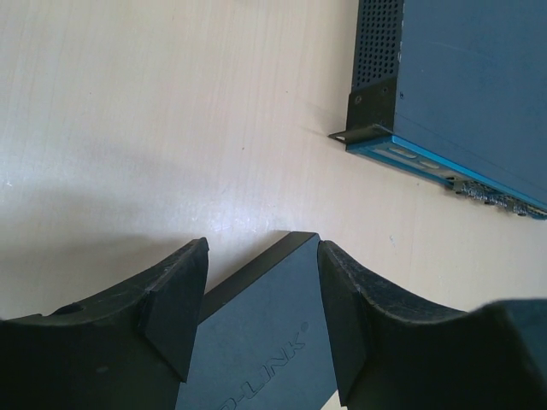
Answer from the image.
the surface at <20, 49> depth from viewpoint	5.5 inches
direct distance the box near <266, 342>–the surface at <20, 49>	7.0 inches
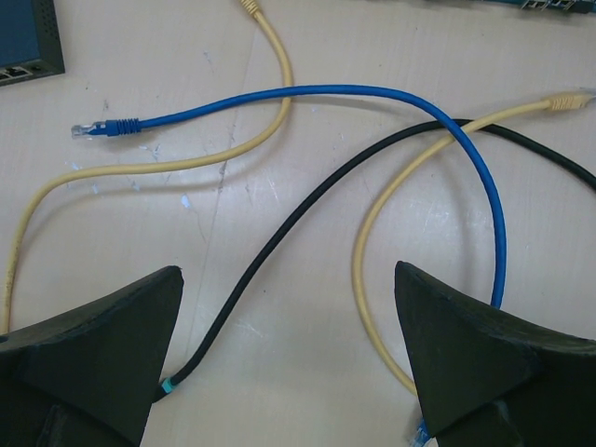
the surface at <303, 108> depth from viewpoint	10.4 inches
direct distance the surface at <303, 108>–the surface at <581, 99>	7.3 inches
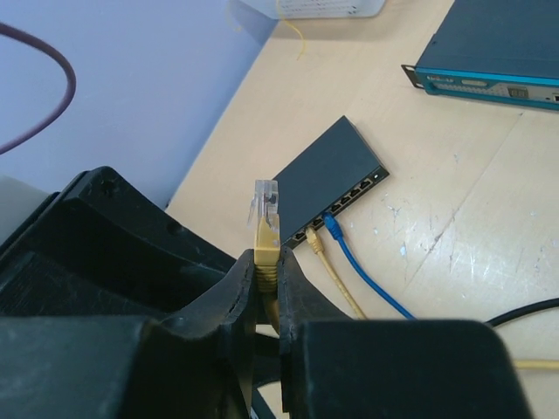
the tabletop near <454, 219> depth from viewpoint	12.8 inches
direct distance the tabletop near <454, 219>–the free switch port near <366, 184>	4.1 inches
